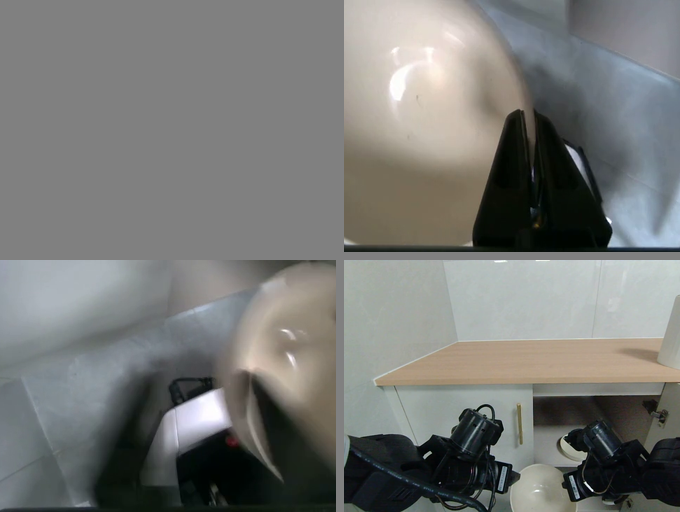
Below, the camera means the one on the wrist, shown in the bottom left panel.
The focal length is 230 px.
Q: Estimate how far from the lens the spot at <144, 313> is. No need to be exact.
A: 19 inches.
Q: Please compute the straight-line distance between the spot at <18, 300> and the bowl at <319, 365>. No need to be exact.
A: 14 inches.
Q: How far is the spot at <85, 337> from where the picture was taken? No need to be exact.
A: 20 inches.
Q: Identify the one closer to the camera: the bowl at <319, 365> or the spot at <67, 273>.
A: The bowl at <319, 365>.
